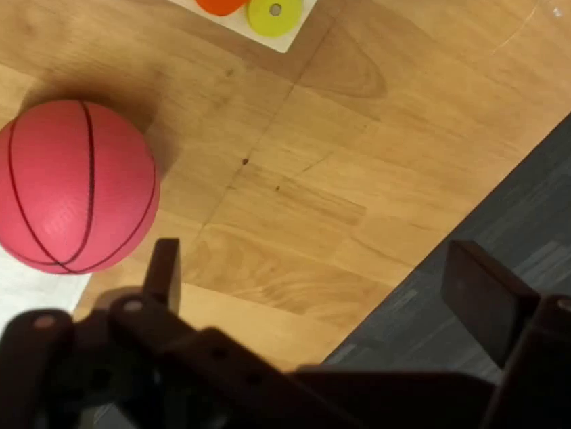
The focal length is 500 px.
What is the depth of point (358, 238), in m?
0.486
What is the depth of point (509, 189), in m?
1.777
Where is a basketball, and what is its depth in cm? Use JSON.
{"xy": [68, 187], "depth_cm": 29.6}
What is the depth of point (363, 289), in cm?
53.5
